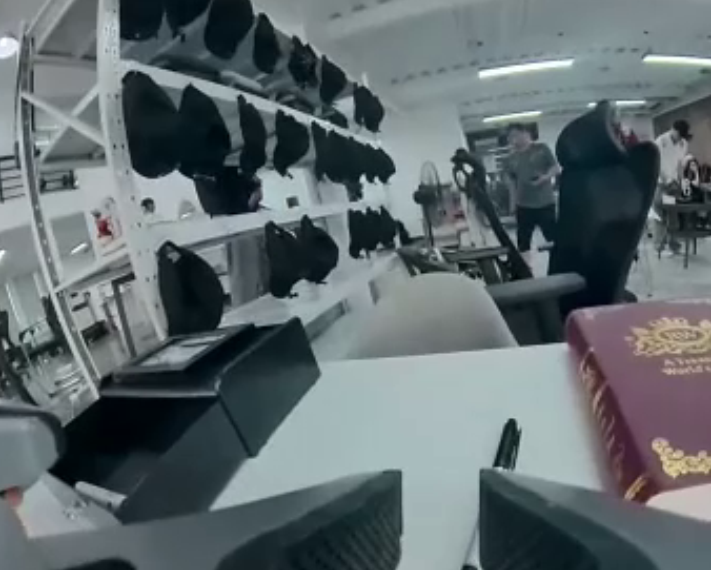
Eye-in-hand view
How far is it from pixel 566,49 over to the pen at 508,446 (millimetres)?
That's roughly 4921 mm.

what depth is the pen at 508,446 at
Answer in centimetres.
17.8 cm or so.

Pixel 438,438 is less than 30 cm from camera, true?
Yes.

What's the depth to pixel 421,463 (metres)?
Maybe 0.200 m.

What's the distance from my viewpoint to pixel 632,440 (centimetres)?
I'd say 10.7 cm.

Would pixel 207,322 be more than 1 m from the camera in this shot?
No.

